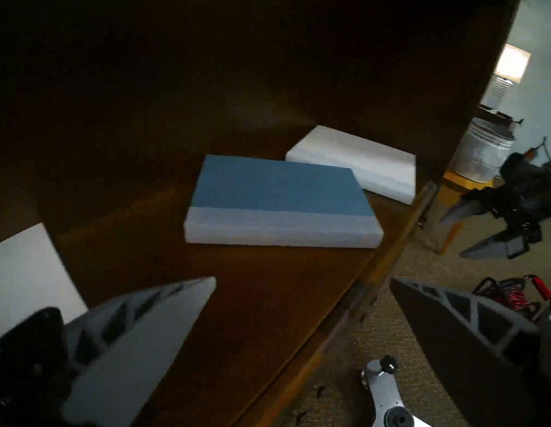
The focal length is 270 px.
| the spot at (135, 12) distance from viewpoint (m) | 0.242 |
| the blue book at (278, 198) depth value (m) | 0.358 |
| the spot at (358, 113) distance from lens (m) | 0.619 |
